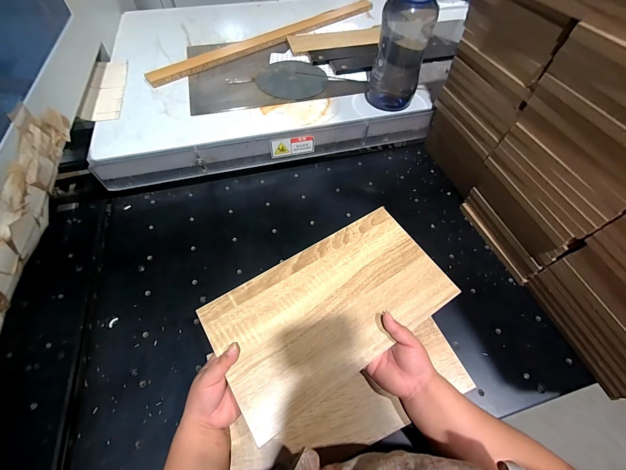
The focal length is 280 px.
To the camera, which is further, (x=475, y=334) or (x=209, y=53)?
(x=209, y=53)

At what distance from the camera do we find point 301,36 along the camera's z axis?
0.81 metres

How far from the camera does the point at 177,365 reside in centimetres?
44.3

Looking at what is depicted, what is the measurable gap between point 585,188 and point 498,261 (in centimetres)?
20.7

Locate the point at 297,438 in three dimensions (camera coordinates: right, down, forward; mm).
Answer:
(-22, 279, 378)

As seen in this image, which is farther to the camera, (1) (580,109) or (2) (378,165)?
(2) (378,165)

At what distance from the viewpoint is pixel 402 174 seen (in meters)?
0.68

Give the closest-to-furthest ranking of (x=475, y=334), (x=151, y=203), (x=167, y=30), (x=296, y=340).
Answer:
(x=296, y=340) < (x=475, y=334) < (x=151, y=203) < (x=167, y=30)

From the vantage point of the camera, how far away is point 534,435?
108.0 centimetres

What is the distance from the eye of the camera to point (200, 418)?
349 millimetres

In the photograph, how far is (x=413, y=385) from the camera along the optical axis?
0.38 m

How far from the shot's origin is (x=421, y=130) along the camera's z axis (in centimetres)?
68.6

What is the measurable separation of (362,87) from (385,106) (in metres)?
0.10

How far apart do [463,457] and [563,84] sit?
0.50 meters

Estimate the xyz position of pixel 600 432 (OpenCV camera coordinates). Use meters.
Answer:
(1.193, 0.817, 1.144)

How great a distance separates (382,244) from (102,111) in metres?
0.67

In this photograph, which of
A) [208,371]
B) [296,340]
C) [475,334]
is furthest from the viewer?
[475,334]

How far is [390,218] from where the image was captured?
50.8 cm

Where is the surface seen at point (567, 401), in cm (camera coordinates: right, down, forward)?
(108.7, 71.4, 118.1)

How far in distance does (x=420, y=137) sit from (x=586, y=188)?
0.39 m

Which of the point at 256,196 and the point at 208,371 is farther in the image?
the point at 256,196

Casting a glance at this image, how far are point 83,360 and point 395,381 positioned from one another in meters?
0.50

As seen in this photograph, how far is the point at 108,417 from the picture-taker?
404mm
